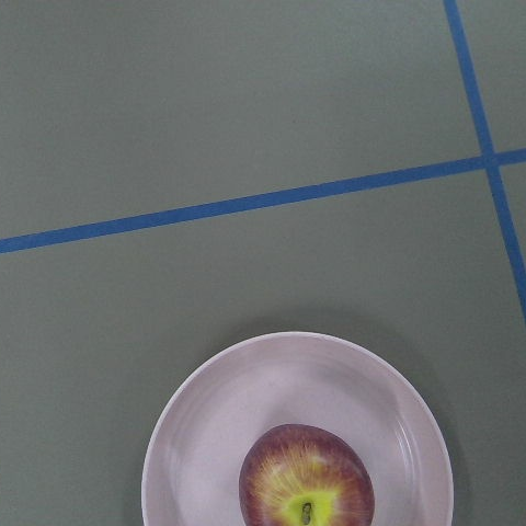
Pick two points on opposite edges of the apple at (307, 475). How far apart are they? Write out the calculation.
True span ≈ 7.3 cm
Opposite edges: (240, 475), (368, 475)
Apparent span = 368 − 240 = 128 px
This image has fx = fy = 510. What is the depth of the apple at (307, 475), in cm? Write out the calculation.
Distance from the camera = focal length × true span / apparent span = 510 × 7.3 / 128 = 29.1 cm
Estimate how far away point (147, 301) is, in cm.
36.3
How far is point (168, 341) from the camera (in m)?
0.360
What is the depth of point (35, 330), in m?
0.358
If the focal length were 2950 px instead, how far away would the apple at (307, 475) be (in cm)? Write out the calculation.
Distance from the camera = focal length × true span / apparent span = 2950 × 7.3 / 128 = 168.2 cm
